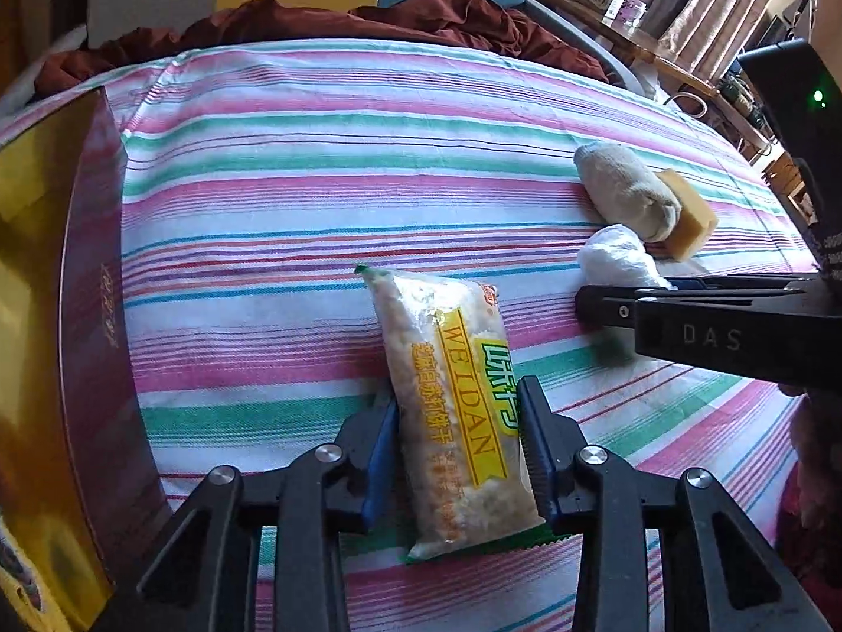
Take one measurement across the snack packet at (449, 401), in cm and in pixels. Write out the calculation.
Actual span ≈ 3.6 cm
Opposite edges: (400, 411), (515, 389)
Span in the image = sqrt((515 - 400)^2 + (411 - 389)^2) = 117 px
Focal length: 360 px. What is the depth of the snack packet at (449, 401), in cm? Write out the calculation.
Depth = focal length * actual span / span in the image = 360 * 3.6 / 117 = 11.1 cm
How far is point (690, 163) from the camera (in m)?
0.367
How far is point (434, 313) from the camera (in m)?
0.118
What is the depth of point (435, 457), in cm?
9.5
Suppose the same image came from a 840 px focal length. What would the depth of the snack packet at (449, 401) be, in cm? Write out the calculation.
Depth = focal length * actual span / span in the image = 840 * 3.6 / 117 = 25.8 cm
